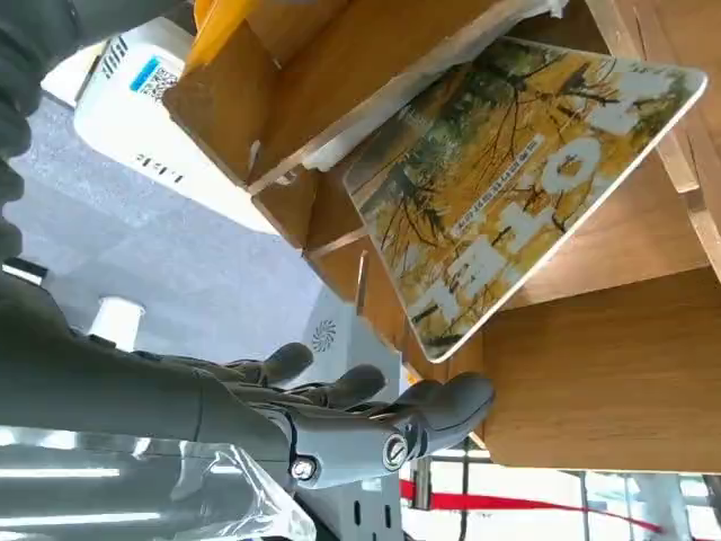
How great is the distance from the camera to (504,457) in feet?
0.59

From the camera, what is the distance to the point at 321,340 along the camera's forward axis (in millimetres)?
1301

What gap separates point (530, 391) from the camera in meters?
0.19

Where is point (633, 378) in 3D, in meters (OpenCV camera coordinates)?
(0.092, 0.036, 0.165)

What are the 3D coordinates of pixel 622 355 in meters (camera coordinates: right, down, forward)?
(0.091, 0.030, 0.171)

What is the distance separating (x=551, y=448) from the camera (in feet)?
0.56

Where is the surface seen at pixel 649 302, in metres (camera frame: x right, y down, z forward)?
(0.101, 0.011, 0.173)

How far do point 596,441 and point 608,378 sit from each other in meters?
0.02

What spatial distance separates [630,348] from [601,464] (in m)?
0.04

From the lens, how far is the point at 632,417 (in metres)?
0.16

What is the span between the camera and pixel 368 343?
1268 mm

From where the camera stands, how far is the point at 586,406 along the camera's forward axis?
171 millimetres

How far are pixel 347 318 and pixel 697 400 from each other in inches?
44.07

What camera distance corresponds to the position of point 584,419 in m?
0.17

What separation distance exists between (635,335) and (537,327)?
36mm

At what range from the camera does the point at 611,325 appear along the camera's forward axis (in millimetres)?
178
